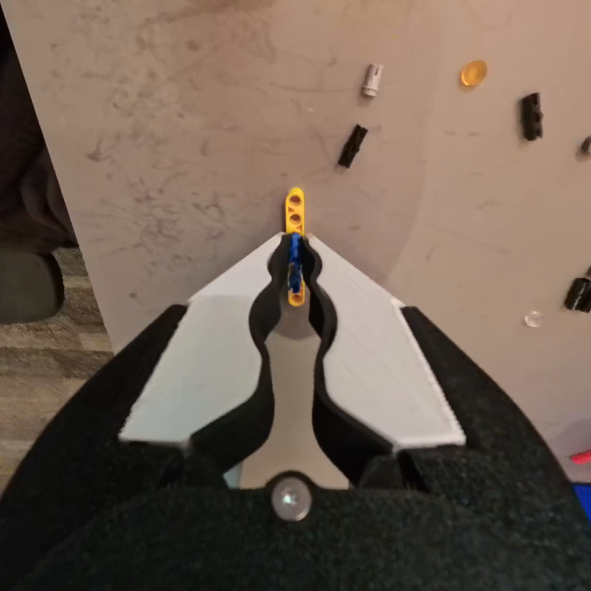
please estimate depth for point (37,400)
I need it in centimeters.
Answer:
roughly 136.9 cm
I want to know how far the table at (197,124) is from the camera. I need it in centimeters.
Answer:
roughly 13.6 cm
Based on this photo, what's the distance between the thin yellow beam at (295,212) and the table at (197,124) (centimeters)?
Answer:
roughly 5.1 cm
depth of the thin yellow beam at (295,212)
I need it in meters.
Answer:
roughly 0.147 m
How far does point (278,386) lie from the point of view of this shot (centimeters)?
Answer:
roughly 21.3 cm
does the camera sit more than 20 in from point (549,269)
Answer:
no
